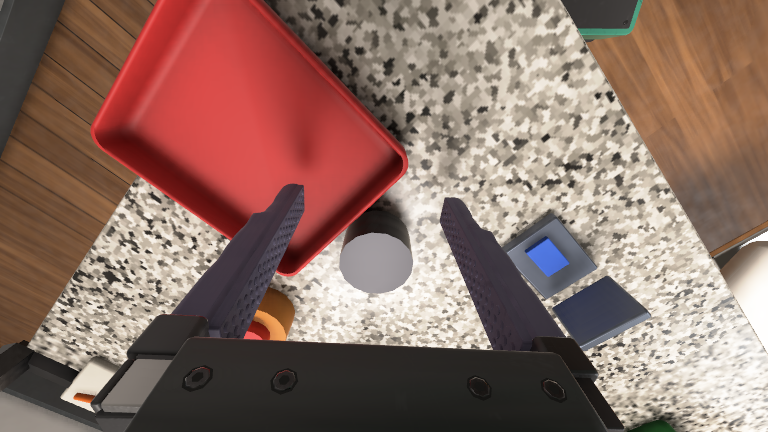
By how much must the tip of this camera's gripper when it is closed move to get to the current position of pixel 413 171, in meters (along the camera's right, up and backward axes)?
(0.025, 0.022, -0.021)

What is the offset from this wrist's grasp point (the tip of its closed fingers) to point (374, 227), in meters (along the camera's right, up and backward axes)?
(0.000, -0.014, -0.011)

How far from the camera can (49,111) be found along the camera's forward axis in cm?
104.5

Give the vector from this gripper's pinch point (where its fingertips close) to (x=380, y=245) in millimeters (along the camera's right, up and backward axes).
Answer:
(3, -26, -9)

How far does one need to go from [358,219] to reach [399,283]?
5.2 centimetres

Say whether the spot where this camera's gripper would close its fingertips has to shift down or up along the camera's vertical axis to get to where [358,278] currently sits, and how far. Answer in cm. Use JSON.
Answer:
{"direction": "down", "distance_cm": 4.9}

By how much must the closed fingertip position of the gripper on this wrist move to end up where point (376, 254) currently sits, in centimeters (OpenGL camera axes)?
(0.1, -3.2, -1.2)

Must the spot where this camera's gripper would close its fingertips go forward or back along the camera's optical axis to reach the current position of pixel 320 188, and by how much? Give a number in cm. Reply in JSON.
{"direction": "forward", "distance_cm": 2.3}

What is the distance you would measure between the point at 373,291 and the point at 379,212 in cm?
5.4

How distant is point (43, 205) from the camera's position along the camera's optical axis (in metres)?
1.213

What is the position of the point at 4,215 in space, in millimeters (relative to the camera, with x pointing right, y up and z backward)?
(-1650, 2, -1235)

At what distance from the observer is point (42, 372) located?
269mm

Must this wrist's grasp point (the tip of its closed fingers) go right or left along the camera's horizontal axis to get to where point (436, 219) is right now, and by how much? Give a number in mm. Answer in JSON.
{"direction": "right", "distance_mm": 43}

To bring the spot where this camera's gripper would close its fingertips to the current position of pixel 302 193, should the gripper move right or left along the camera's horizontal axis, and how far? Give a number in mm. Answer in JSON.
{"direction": "left", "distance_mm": 39}

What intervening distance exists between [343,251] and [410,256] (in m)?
0.042

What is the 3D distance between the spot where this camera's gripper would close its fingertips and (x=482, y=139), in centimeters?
8.0

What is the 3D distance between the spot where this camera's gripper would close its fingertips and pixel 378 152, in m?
0.035

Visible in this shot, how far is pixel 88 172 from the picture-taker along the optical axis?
1.148m

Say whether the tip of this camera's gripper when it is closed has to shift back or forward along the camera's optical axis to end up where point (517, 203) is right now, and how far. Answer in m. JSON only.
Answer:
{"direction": "forward", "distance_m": 0.031}

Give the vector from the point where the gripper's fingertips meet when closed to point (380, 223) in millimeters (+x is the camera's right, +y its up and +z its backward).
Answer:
(3, -12, -16)
